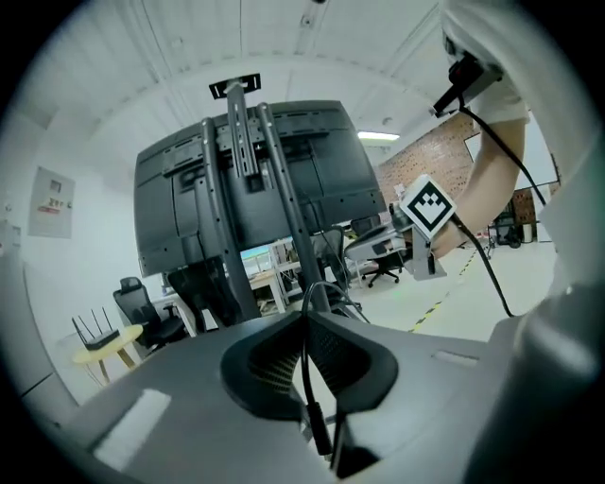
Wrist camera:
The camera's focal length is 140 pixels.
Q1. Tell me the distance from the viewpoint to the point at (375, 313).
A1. I'd estimate 134.8 centimeters.

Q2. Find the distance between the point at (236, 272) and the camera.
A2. Estimated at 36.8 centimeters.

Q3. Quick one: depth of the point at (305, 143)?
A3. 53.2 centimeters.

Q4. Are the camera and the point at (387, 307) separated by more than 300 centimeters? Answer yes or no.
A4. No

